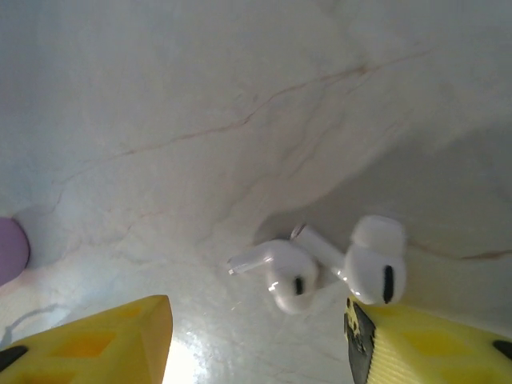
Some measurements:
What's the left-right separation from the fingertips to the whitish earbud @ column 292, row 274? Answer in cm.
It's 1.1cm to the right.
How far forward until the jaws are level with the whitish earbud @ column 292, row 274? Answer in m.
I'd say 0.012m.
